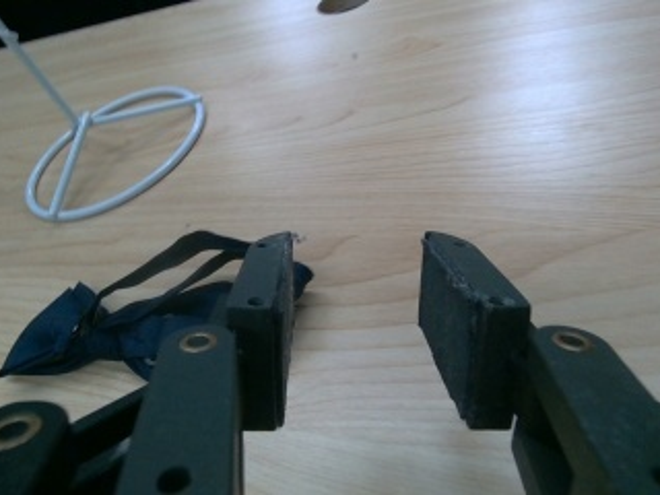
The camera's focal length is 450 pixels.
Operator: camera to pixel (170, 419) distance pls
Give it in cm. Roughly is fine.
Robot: It's about 5 cm away.
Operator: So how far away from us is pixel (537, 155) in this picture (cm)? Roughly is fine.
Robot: 20 cm or so.
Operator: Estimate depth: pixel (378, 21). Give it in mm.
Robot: Close to 324 mm.
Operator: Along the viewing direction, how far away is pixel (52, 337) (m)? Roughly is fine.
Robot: Somewhere near 0.20 m.
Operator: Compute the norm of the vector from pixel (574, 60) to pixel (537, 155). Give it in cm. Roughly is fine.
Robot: It comes to 7 cm.
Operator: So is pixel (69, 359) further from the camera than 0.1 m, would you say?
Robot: yes
